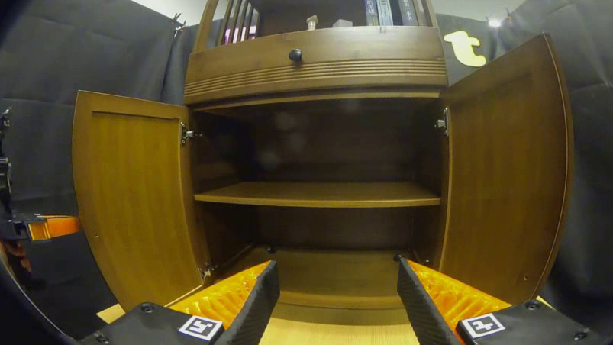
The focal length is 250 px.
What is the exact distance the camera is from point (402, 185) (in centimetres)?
58.4

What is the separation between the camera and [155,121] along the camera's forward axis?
1.325ft

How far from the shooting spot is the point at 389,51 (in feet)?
1.289

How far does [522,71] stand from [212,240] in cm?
72.0

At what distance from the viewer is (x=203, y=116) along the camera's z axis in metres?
0.556

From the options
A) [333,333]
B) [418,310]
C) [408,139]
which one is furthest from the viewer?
[408,139]

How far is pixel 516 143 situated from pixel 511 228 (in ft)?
0.344

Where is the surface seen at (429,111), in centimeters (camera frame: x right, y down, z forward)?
(27.3, -15.4, 48.4)

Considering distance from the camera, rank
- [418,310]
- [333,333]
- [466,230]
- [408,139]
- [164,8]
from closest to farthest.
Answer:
[418,310]
[466,230]
[333,333]
[408,139]
[164,8]

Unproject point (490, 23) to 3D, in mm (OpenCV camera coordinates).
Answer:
(1068, -1020, 884)

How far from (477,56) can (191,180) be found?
4.520ft

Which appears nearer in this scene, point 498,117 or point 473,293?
point 473,293

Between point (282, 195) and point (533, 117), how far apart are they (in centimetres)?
46.7

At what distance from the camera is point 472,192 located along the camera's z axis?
0.964 feet

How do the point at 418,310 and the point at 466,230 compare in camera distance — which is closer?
the point at 418,310

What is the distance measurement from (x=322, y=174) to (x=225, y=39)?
602mm

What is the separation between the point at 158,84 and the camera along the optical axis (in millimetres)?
1072

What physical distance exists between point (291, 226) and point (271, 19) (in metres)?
0.929

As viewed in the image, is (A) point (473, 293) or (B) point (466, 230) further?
(B) point (466, 230)

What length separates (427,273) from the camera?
11.5cm

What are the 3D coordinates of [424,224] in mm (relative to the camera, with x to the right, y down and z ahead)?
(305, 157, 574)

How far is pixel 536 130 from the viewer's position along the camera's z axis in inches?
5.70

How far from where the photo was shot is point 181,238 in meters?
0.482
